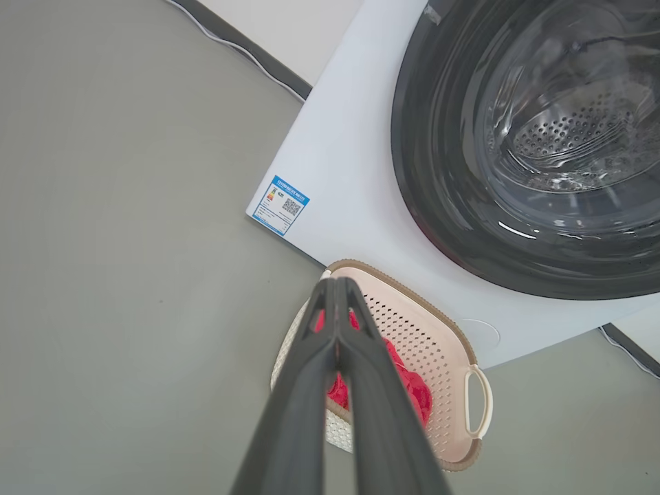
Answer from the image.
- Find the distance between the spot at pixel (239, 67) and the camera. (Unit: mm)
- 953 mm
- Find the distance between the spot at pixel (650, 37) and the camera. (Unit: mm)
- 340 mm
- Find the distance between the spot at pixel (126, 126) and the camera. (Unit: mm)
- 625 mm
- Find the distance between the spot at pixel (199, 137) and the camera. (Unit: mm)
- 715 mm
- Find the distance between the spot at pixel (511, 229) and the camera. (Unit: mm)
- 487 mm
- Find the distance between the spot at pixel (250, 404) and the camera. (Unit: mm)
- 469 mm
